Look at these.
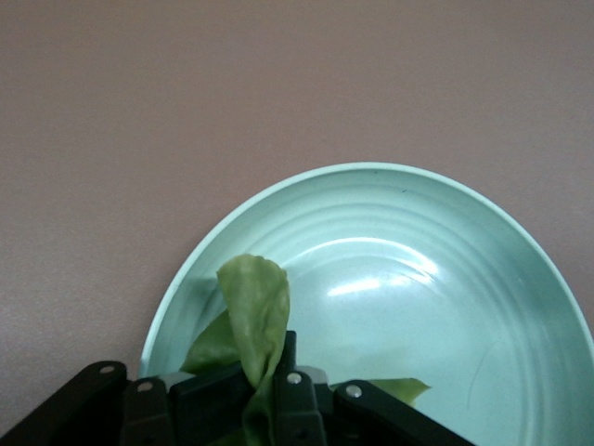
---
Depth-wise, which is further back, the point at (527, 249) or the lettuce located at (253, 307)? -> the point at (527, 249)
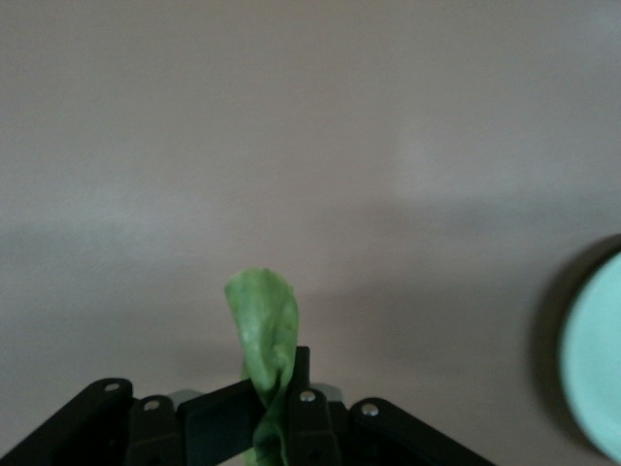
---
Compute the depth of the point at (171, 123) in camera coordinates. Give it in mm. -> about 315mm
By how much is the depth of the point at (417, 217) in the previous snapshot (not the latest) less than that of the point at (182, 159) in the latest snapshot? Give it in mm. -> 139mm
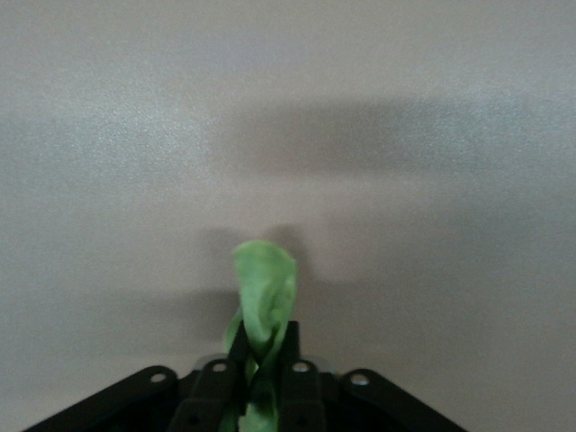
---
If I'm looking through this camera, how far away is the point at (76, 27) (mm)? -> about 145mm
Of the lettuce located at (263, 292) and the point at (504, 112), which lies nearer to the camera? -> the lettuce located at (263, 292)
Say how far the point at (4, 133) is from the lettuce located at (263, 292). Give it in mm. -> about 135mm
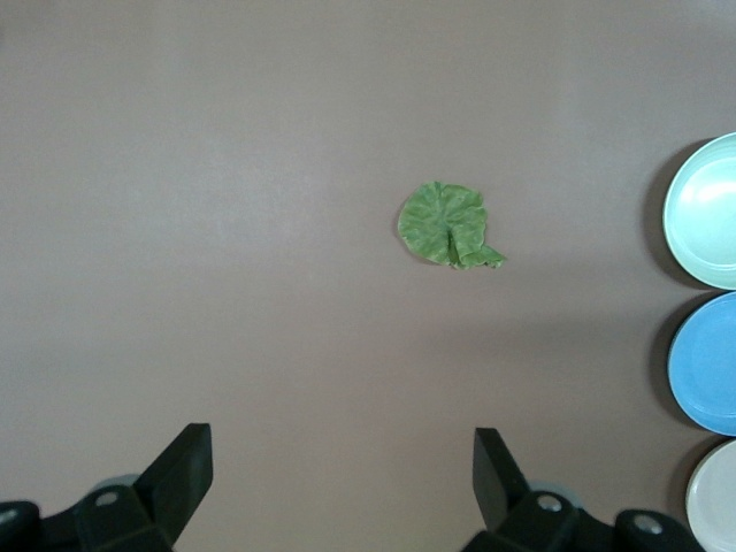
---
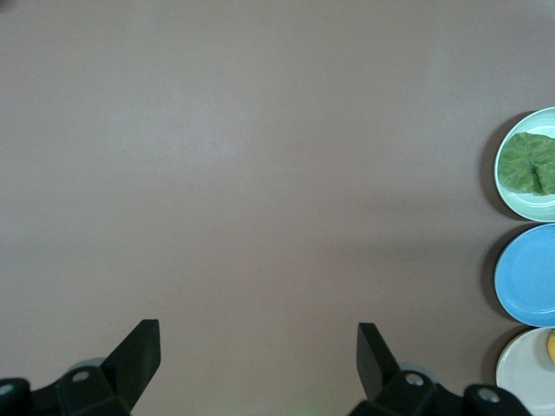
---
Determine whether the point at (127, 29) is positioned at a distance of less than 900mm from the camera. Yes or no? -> yes
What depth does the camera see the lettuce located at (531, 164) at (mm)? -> about 576mm
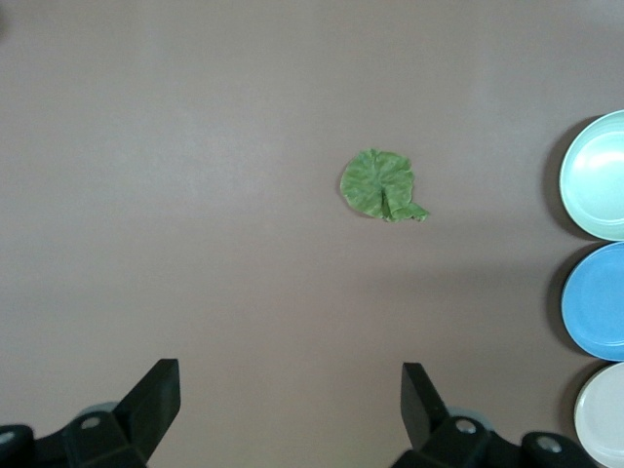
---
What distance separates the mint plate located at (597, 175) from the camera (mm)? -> about 585mm
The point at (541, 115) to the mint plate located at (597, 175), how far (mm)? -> about 127mm
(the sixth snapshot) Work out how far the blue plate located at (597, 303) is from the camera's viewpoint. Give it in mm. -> about 602mm
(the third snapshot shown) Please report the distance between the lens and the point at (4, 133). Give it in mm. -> about 154mm
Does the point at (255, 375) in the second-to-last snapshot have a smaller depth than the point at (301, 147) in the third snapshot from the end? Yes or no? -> no
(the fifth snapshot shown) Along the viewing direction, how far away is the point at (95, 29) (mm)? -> about 589mm
